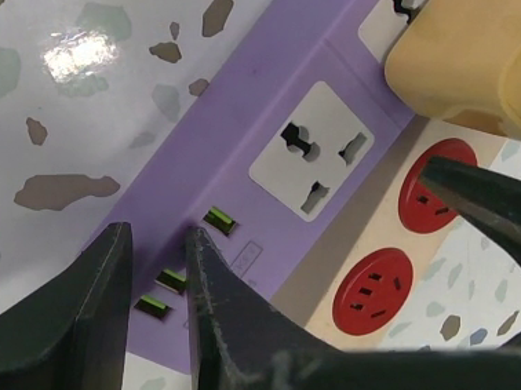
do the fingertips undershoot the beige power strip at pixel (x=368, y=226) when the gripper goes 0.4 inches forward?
Yes.
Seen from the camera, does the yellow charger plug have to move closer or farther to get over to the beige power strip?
farther
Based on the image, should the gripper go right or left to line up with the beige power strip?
right
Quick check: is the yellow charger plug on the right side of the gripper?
Yes.
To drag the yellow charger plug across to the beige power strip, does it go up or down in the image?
down
